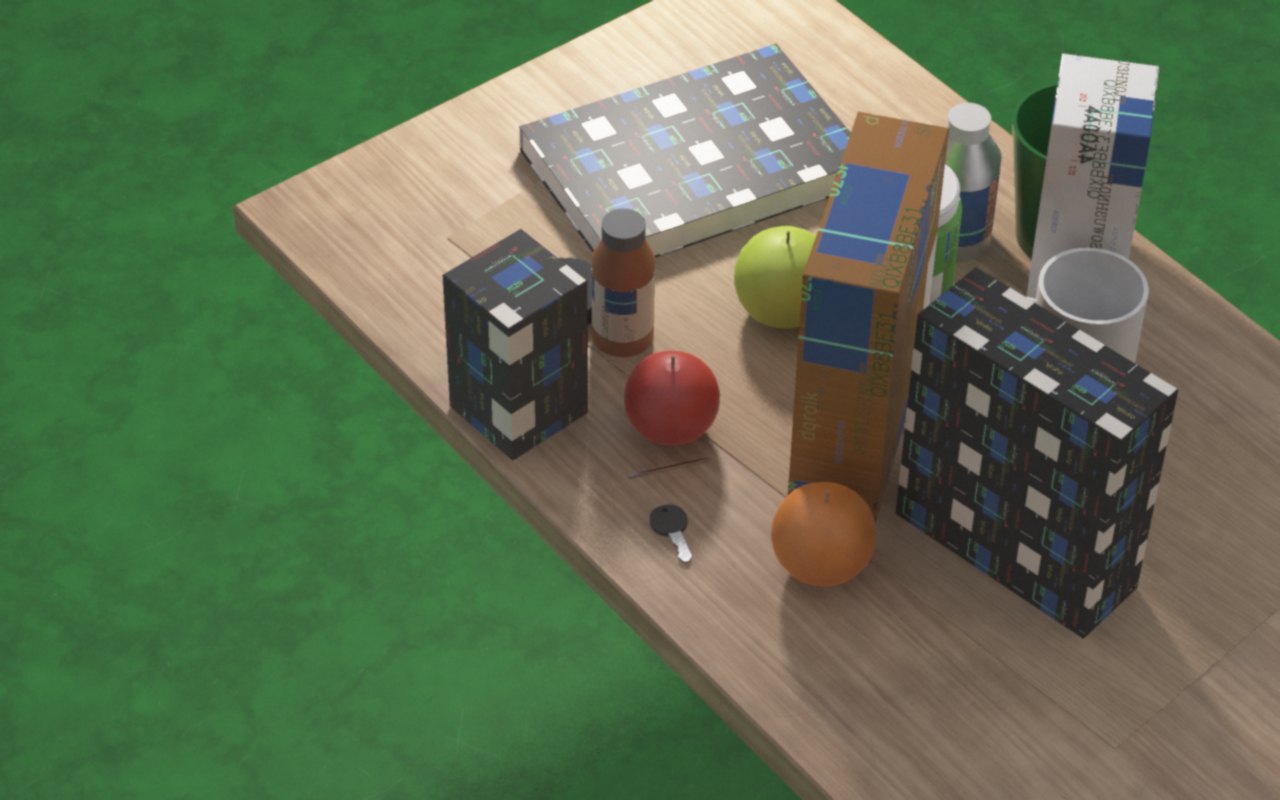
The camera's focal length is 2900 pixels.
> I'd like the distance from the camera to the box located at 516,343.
approx. 189 centimetres
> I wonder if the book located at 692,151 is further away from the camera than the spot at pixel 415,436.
no
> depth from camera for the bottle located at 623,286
approx. 198 centimetres
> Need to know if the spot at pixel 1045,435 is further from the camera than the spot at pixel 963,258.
no
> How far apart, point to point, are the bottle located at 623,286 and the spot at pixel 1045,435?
approx. 35 centimetres
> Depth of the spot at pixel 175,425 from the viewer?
approx. 285 centimetres
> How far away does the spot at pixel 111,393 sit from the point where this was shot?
approx. 288 centimetres
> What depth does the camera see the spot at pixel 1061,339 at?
approx. 178 centimetres
